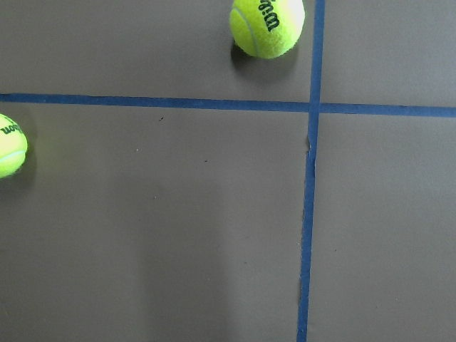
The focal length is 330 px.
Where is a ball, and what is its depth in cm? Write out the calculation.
Location: (266, 26)
Endpoints: (231, 29), (301, 29)
Size in pixels = 301 - 231 = 70 px
Physical size ~ 6.3 cm
Depth = focal length * physical size / size in pixels = 330 * 6.3 / 70 = 29.7 cm
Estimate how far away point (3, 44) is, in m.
0.358
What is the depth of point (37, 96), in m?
0.357
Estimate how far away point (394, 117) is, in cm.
33.4
